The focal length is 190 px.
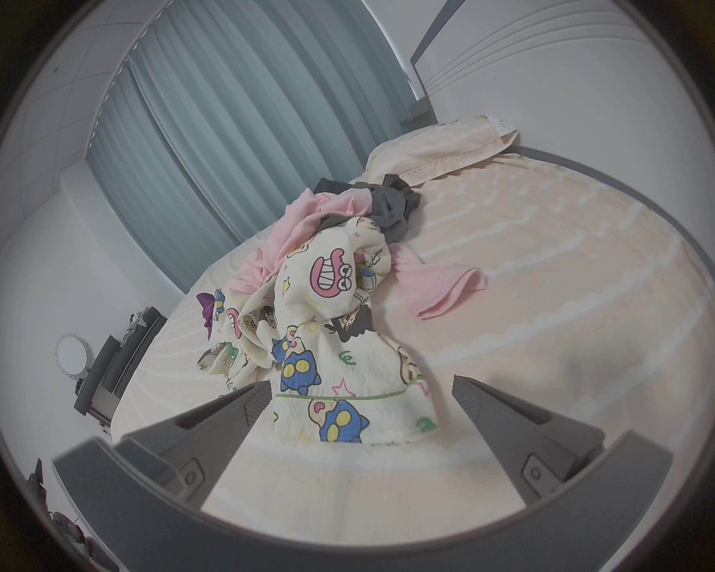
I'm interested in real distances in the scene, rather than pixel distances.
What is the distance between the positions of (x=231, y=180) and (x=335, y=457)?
69.27 inches

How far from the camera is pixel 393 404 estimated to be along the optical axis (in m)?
0.14

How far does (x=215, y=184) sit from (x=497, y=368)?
1.91m

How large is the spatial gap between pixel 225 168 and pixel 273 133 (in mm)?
485

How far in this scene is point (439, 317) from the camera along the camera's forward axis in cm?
18.2

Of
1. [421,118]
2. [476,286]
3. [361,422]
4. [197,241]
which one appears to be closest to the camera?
[361,422]

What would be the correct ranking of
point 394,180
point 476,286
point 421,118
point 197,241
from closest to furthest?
point 476,286, point 394,180, point 421,118, point 197,241

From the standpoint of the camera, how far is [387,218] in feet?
0.89

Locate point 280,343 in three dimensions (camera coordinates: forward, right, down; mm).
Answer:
(213, -89, 67)

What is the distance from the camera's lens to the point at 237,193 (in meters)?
1.30

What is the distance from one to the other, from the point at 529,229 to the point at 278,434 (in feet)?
1.20

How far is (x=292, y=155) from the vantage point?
1.13 metres

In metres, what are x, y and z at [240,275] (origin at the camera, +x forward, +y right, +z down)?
(0.362, -0.240, -0.022)

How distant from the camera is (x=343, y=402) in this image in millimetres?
153

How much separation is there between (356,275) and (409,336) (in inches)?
3.63

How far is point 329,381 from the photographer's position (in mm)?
166

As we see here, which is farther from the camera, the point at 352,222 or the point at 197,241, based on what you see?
the point at 197,241

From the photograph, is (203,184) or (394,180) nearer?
(394,180)

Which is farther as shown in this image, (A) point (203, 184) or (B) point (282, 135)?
(A) point (203, 184)

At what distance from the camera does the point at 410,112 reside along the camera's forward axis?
0.94m

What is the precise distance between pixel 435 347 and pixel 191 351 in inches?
22.66

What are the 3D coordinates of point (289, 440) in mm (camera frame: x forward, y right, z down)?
(149, -64, 148)

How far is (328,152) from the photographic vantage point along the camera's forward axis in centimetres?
112.3
